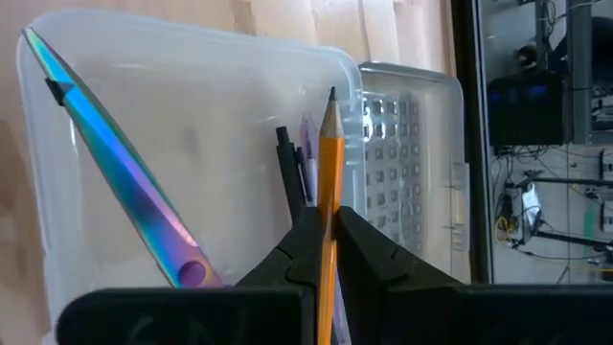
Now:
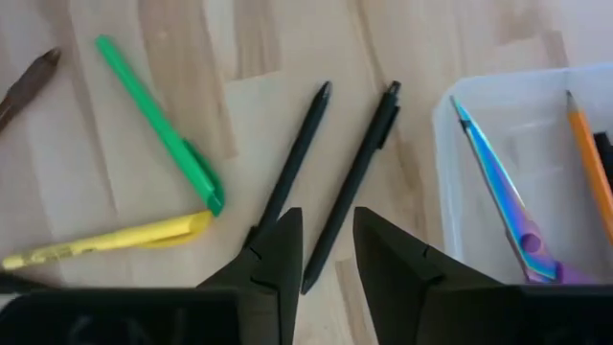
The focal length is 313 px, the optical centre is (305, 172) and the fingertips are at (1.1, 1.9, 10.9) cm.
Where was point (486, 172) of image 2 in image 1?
[108, 177]
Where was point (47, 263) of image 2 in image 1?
out of view
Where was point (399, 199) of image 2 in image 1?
out of view
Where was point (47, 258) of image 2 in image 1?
out of view
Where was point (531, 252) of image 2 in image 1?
[191, 285]
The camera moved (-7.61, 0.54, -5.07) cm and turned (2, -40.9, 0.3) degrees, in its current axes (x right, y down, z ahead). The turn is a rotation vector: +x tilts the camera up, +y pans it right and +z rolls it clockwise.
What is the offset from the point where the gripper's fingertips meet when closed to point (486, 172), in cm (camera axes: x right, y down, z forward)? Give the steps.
In image 1: (108, 177)
Lens distortion: small
Corrected for the turn = (108, 177) rotated by (-2, 40.9, -0.3) degrees = (353, 187)
Shift in x = 353 - 486 = -133 px
Pixels from centre = 353 - 305 = 48 px
Depth = (focal length × move right - pixels from centre × move ahead) / shift = (313 × (-7.61) - 48 × (-5.07)) / (-133) = (-2381.93 - (-243.36)) / (-133) = -2138.57 / (-133) = 16.1 cm
Right of the camera = (x - centre x) × depth / focal length = (486 - 305) × 16.1 / 313 = 9.3 cm
Down from the camera = (y - centre y) × depth / focal length = (172 - 172) × 16.1 / 313 = 0.0 cm
From the fingertips = (right, down, depth) - fingertips = (9.3, 0.0, 16.1) - (1.1, 1.9, 10.9) = (8.2, -1.9, 5.2) cm
Between the fingers? no
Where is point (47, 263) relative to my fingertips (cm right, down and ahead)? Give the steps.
In image 1: out of view, so can't triangulate
Depth by eye ≈ 20.3 cm
Right of the camera ≈ -17.0 cm
Down from the camera ≈ 6.0 cm
From the fingertips = (right, down, depth) - fingertips = (-17.0, 6.0, 20.3) - (1.1, 1.9, 10.9) = (-18.1, 4.1, 9.4) cm
Between the fingers? no
